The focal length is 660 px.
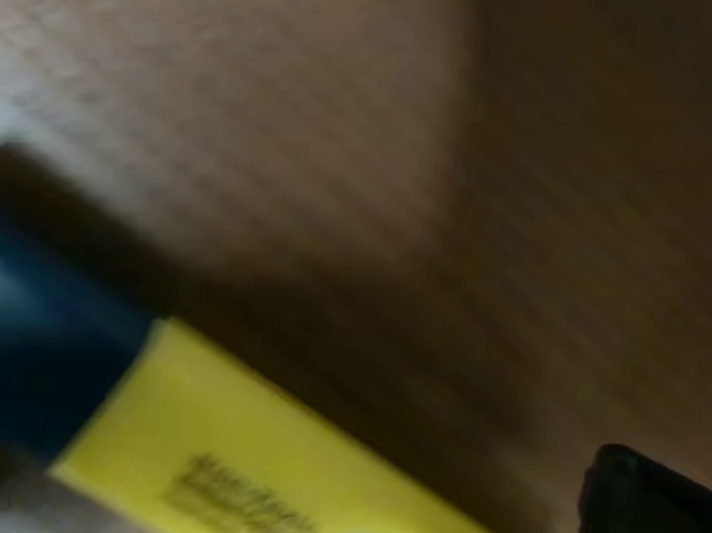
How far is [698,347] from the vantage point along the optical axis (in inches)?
4.58

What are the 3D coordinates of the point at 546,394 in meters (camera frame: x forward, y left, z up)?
(0.112, -0.030, -0.021)

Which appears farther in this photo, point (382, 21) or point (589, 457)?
point (589, 457)

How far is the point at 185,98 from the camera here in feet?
0.284

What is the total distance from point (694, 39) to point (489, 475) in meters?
0.074

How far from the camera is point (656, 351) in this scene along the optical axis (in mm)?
115

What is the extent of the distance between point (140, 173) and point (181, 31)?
20 millimetres

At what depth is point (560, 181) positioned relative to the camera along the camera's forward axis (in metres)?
0.103

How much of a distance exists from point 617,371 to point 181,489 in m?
0.072

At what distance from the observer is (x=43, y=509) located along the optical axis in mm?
96

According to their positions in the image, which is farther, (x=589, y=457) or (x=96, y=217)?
(x=589, y=457)

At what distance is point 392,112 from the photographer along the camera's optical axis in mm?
94

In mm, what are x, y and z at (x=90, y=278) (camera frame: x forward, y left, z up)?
(79, 34, -2)

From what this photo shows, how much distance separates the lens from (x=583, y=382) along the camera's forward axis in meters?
0.113

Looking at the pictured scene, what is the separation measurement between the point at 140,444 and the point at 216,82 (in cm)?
4.9

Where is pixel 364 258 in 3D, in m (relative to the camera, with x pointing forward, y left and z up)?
(0.099, -0.001, 0.001)

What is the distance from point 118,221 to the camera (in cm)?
8.8

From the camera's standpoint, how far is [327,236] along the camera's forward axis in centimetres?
9.6

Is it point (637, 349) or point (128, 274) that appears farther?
point (637, 349)

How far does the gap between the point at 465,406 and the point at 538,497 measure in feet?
0.074

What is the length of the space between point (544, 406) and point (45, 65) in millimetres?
92
